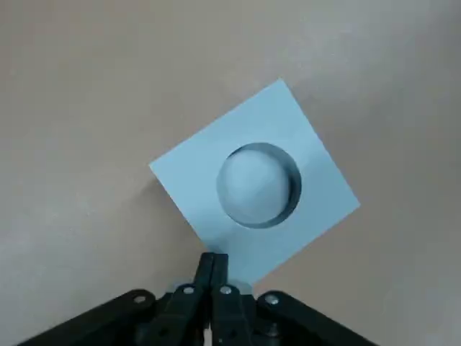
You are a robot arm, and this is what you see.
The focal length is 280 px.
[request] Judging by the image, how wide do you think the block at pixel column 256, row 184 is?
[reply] approx. 89 millimeters
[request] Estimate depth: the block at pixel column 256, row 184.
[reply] approx. 173 millimeters
